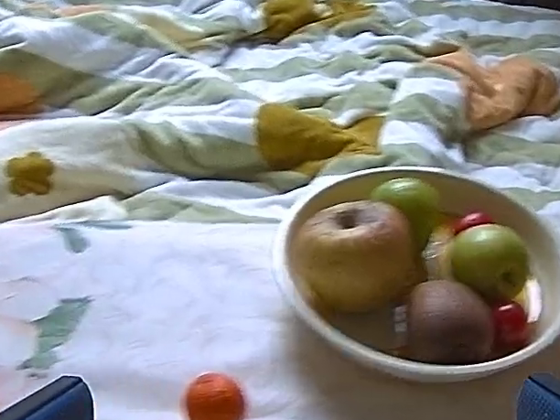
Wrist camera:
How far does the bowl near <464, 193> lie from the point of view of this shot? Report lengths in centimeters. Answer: 50.1 centimeters
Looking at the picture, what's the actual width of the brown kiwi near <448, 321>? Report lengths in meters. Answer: 0.051 meters
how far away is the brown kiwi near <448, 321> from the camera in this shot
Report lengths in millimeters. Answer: 378 millimeters
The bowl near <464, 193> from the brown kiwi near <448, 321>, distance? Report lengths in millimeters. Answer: 151 millimeters
